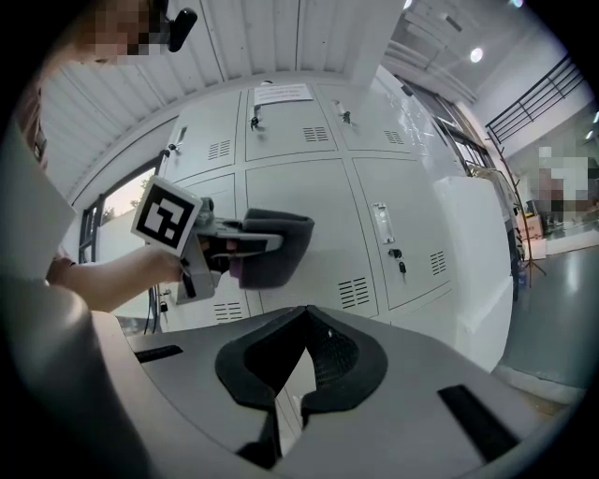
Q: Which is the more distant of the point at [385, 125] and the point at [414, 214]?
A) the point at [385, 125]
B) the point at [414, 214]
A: A
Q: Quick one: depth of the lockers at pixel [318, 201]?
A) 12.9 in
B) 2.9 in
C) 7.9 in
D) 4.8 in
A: A
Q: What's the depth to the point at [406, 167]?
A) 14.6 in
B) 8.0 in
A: A
